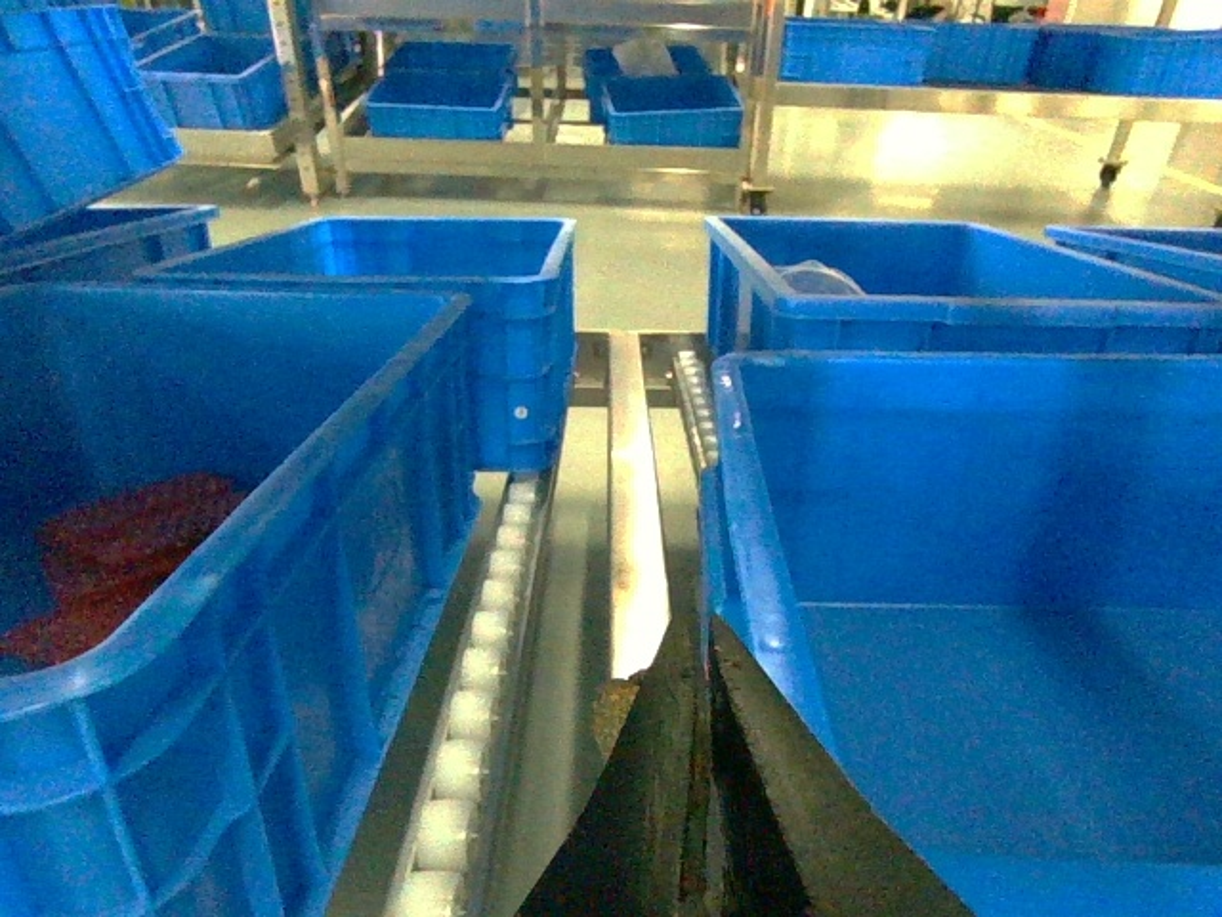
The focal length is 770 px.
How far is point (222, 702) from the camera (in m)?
0.21
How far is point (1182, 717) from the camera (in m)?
0.41
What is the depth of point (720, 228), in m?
0.87
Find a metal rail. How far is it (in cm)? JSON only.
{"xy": [632, 518], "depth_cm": 59.5}
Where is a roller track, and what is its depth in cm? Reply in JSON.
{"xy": [478, 648], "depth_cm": 45.5}
